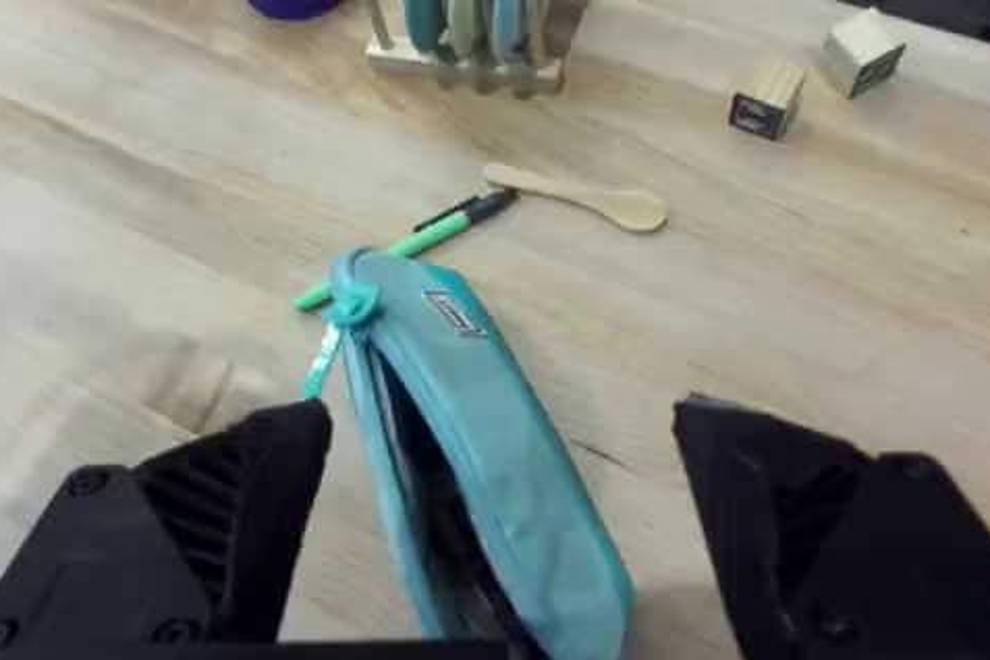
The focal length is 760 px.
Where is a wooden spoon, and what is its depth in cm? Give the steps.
Position in the image: (634, 208)
Opposite edges: (496, 185), (668, 216)
Size in the image = sqrt((668 - 496)^2 + (216 - 185)^2) = 175 px
Actual size ≈ 10.2 cm
Distance = focal length * actual size / size in the image = 760 * 10.2 / 175 = 44.3 cm
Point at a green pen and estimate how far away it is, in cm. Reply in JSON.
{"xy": [449, 225], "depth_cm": 44.1}
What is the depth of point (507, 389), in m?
0.36
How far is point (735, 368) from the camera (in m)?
0.40
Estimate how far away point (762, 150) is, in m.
0.44
